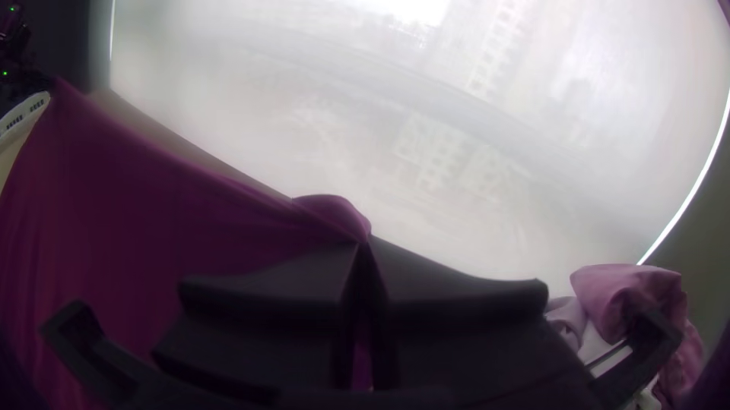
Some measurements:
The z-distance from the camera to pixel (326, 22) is 37.3 cm.
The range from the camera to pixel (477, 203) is 43.4 cm.
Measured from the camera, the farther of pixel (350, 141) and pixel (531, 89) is pixel (350, 141).
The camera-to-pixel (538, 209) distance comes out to 40.6 cm.
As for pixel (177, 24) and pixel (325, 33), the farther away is pixel (177, 24).
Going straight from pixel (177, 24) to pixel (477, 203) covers 78.9 cm.
